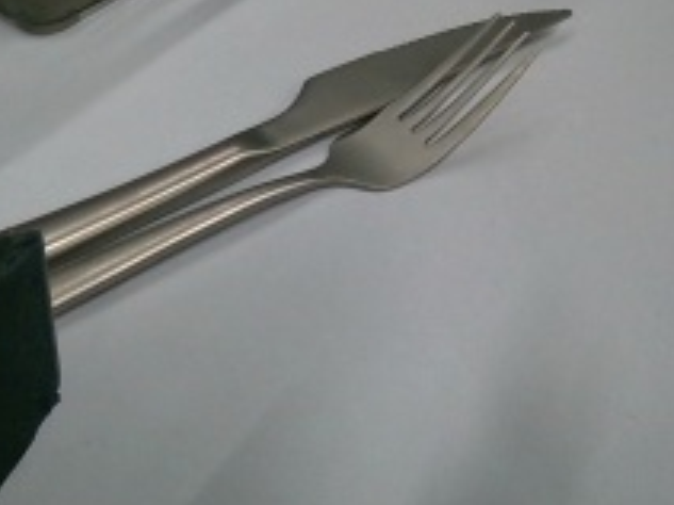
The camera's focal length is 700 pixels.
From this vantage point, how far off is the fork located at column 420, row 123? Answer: roughly 0.194 m
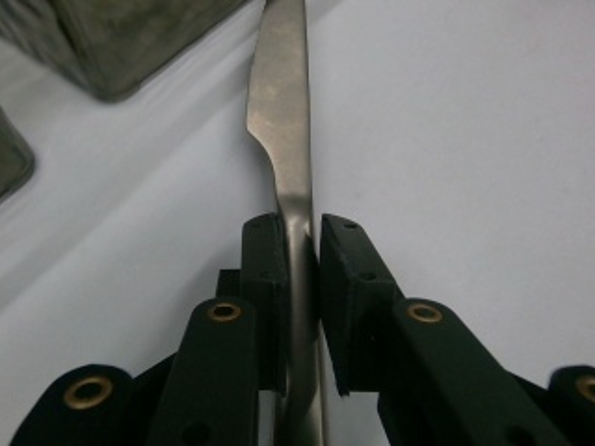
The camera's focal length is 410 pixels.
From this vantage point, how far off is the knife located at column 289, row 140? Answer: roughly 0.113 m
